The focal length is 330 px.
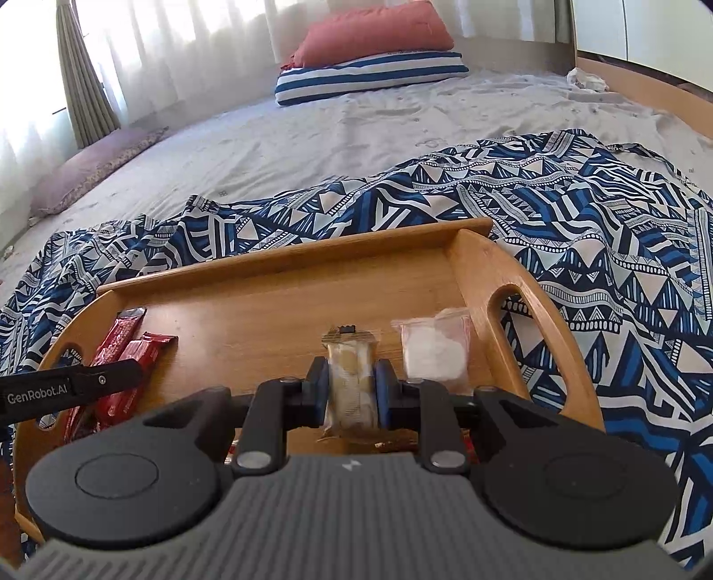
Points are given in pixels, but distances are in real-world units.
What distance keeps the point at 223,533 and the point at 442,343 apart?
0.142 m

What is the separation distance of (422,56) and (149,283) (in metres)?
1.047

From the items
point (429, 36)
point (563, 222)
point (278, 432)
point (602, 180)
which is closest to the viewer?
point (278, 432)

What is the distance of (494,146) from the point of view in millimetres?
398

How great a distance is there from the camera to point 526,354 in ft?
0.574

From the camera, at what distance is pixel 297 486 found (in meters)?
0.049

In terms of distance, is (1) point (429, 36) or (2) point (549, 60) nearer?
(1) point (429, 36)

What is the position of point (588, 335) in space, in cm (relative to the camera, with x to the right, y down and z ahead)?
(14.2, 3.0, 16.2)

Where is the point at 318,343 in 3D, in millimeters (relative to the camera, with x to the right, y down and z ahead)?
(-21, 35, 201)

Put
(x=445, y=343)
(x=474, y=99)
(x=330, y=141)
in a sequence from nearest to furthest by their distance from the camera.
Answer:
(x=445, y=343)
(x=330, y=141)
(x=474, y=99)

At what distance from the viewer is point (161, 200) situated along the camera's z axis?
0.502 m

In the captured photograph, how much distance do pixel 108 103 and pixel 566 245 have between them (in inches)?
73.83

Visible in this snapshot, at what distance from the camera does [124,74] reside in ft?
3.552

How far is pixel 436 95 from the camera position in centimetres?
72.9

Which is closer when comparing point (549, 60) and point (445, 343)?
point (445, 343)

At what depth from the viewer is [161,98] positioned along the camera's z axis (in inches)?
47.87

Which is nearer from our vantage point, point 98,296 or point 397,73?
point 98,296

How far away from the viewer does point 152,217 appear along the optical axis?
0.443 m

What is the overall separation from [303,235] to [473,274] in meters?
0.165

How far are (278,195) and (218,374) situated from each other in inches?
9.52

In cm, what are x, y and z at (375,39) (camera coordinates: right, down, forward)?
(7.3, -80.5, 87.1)

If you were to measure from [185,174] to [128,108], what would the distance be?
119.0cm

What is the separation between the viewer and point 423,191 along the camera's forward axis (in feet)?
1.084
